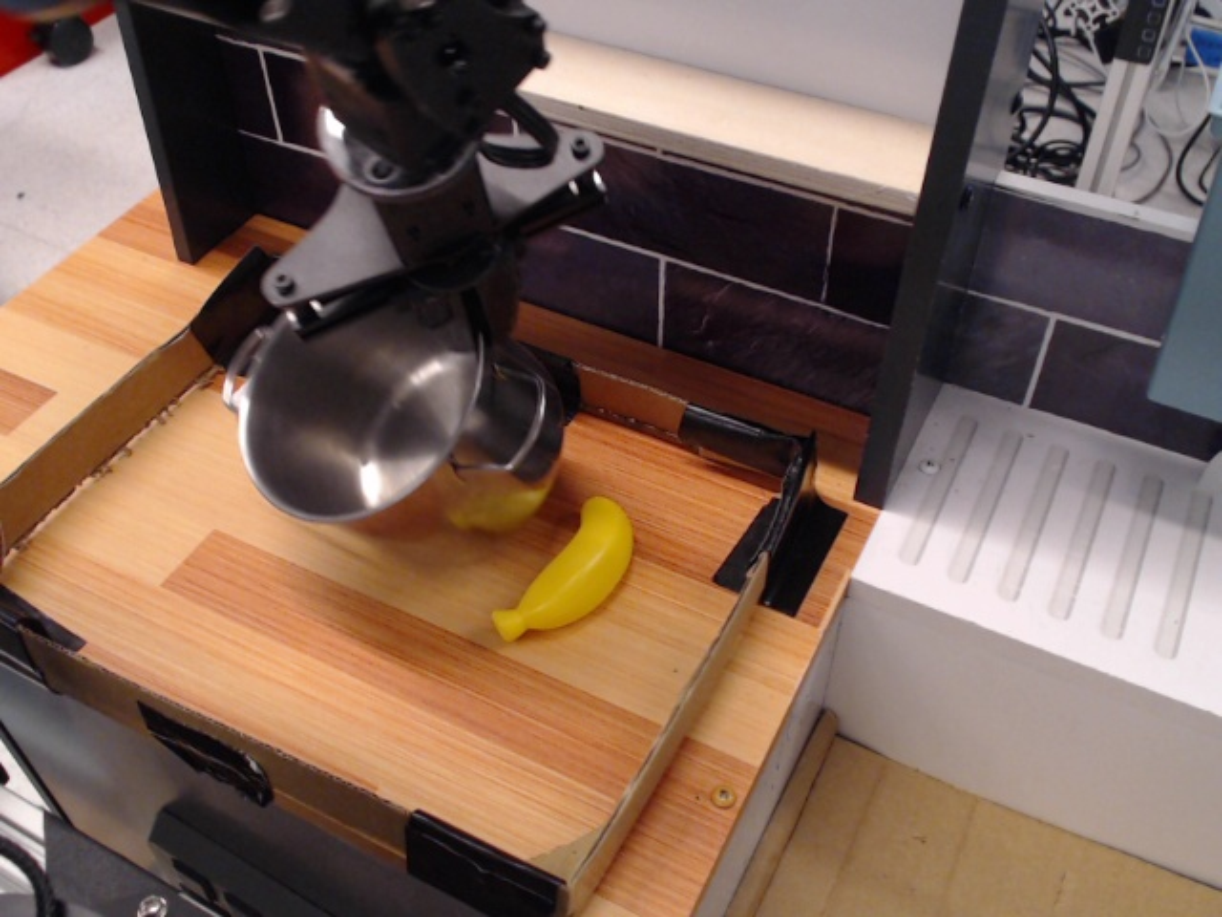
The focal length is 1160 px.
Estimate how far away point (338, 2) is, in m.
0.206
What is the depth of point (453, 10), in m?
0.230
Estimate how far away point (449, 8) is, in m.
0.228
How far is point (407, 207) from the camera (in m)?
0.295
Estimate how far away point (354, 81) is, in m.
0.246
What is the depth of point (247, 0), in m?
0.197
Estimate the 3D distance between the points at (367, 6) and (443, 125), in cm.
4.3
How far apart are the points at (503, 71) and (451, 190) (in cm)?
3.3
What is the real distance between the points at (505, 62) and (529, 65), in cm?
1.2
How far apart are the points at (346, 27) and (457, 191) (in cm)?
8.7
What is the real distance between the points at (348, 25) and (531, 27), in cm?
6.0
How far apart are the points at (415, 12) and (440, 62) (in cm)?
3.2
